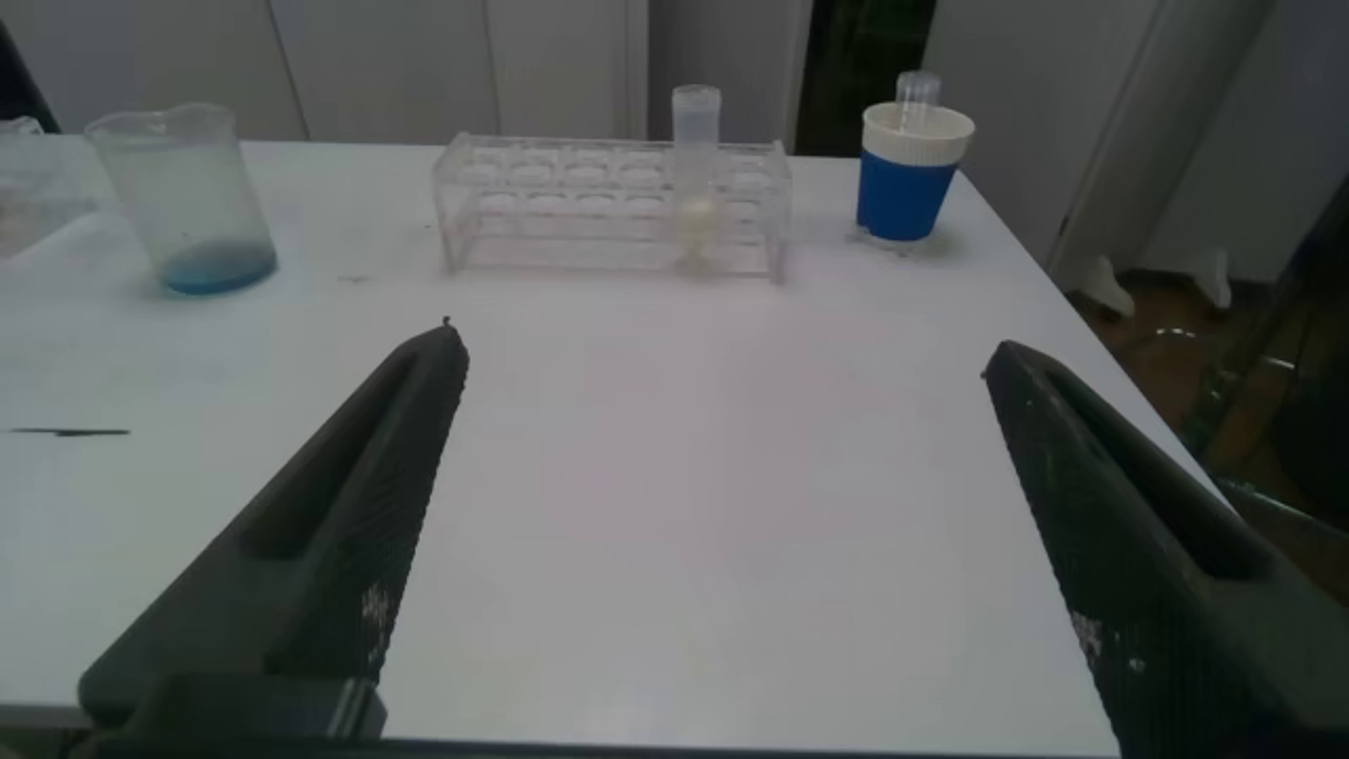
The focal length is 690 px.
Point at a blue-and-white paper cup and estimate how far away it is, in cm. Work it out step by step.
Pixel: (911, 157)
Edge pixels: (861, 171), (951, 177)
Size in pixels = sqrt((951 - 861)**2 + (177 - 171)**2) = 90 px
Actual size ~ 6.4 cm
Distance from the camera = focal length * actual size / size in pixels = 690 * 6.4 / 90 = 49.1 cm
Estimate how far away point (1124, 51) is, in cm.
132.5
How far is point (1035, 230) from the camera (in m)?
1.591
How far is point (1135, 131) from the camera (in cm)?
145.4
